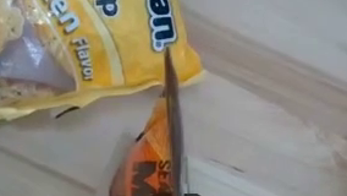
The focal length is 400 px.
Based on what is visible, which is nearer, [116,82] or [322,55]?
[116,82]

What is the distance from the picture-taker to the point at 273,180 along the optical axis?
0.21m

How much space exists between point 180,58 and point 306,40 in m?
0.08

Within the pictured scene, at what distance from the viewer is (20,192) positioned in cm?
18.4

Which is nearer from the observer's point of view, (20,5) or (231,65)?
(20,5)

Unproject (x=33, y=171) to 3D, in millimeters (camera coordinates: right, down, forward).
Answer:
(-68, 35, 186)

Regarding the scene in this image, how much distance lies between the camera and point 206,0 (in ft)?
0.71

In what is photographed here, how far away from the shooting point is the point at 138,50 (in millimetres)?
171

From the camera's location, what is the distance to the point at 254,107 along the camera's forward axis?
0.704 ft

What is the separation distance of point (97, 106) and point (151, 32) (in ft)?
0.16

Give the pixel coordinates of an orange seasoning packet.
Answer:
(142,184)

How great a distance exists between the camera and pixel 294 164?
215 mm

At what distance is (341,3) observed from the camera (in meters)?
0.23

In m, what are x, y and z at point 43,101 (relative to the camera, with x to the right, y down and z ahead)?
(-0.058, 0.001, 0.172)

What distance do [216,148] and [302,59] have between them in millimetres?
68

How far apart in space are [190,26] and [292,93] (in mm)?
66

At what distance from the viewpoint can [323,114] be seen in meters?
0.22

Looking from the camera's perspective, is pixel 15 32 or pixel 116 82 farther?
pixel 116 82
